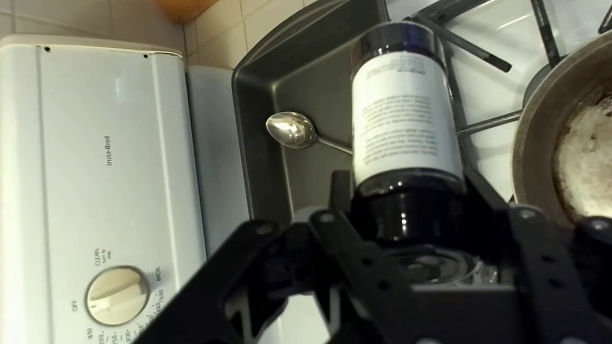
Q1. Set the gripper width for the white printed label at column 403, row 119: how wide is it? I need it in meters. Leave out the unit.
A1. 0.04

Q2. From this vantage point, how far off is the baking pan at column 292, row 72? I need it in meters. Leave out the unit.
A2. 0.48

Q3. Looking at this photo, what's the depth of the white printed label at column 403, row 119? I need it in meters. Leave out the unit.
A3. 0.15

